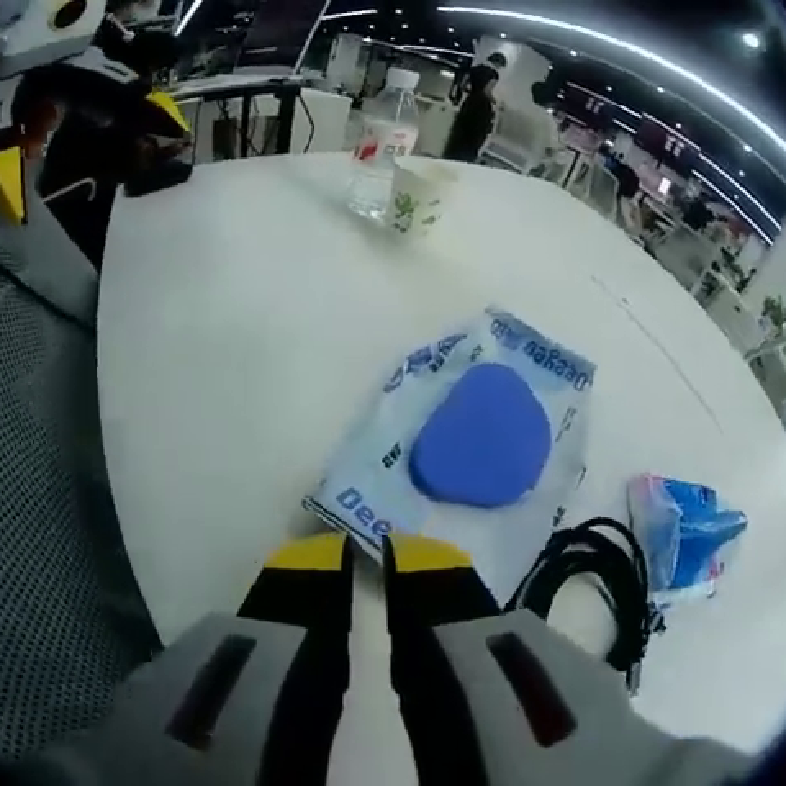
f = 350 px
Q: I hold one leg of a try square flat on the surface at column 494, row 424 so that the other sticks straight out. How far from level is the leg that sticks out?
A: around 89 degrees
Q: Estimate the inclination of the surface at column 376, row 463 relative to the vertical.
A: around 79 degrees
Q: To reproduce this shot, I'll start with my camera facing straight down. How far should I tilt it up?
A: around 40 degrees
